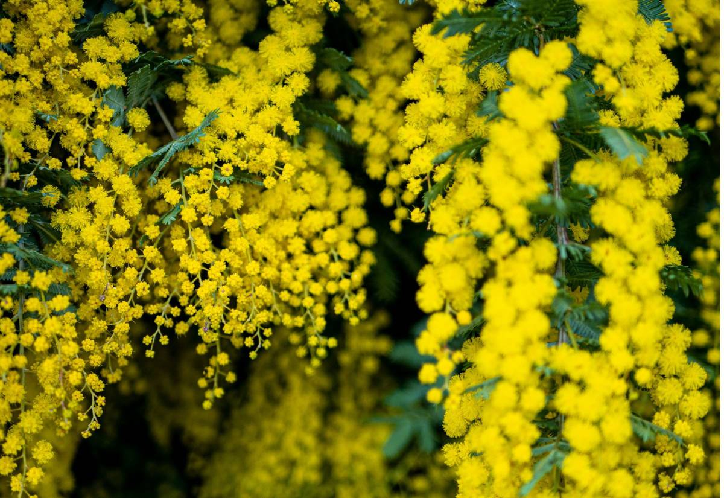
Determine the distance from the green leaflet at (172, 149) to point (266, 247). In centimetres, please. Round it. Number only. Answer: 5
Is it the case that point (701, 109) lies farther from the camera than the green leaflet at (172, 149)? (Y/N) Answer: Y
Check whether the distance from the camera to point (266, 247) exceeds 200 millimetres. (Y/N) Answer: Y
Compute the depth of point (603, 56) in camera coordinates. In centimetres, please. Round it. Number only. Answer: 33
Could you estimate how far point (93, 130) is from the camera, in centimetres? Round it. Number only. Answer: 36
